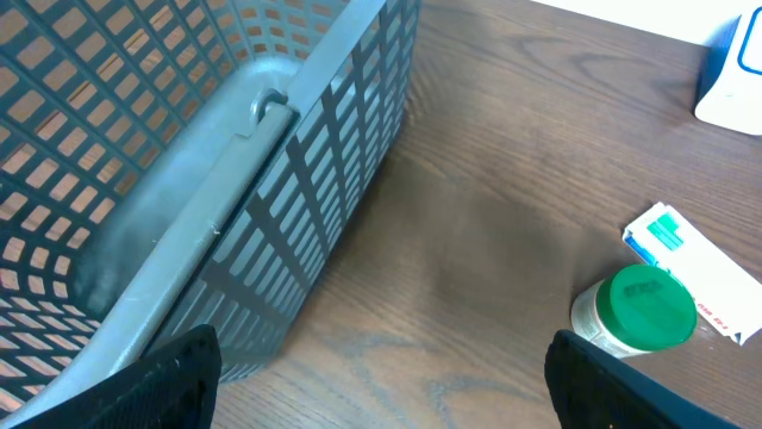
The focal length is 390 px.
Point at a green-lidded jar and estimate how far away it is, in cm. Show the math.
Pixel: (634, 314)
Opposite edges: (624, 268), (641, 352)
Span in the image = √((641 - 624)² + (352 - 268)²) = 86 px
Real span ≈ 6.5 cm
Distance from the camera = focal length × real span / span in the image = 390 × 6.5 / 86 = 29.5 cm
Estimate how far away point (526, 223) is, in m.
0.42
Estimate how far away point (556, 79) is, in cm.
50.8
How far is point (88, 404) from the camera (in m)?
0.06
